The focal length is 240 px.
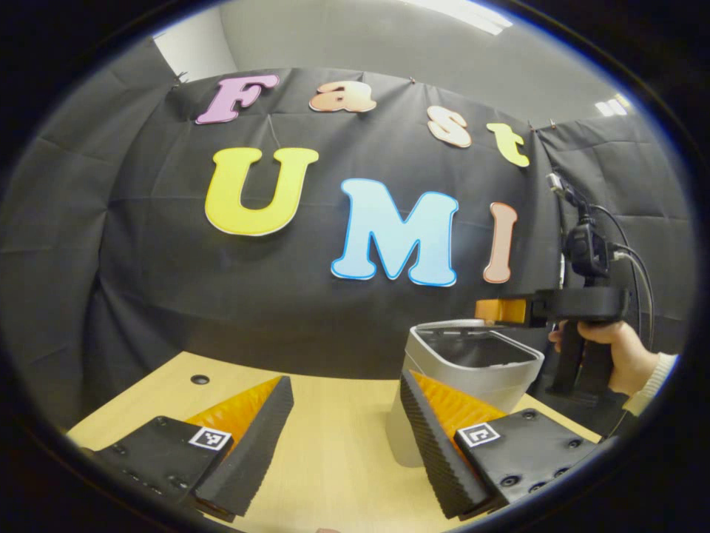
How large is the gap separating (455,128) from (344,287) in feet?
2.732

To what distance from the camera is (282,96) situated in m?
0.641

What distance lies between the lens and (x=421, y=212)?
2.325 ft

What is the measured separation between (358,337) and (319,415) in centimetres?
30.6

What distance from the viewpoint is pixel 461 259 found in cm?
74.3

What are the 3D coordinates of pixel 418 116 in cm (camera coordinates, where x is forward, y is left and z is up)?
(71.4, -25.3, 65.1)

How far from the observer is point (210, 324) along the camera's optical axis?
0.633m

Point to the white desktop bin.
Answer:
(405, 438)

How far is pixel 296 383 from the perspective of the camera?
63.5 cm

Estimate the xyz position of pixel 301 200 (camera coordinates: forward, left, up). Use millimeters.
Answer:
(667, 158, 225)

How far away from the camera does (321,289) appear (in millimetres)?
691

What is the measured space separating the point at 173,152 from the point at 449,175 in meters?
1.013

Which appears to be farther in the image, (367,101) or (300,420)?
(367,101)

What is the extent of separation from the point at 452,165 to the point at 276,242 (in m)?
0.677

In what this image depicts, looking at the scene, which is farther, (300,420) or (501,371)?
(300,420)

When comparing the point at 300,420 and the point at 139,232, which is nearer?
the point at 300,420

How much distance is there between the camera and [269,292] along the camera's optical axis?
66.3 cm

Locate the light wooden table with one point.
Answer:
[329,451]

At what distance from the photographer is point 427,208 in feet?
2.334
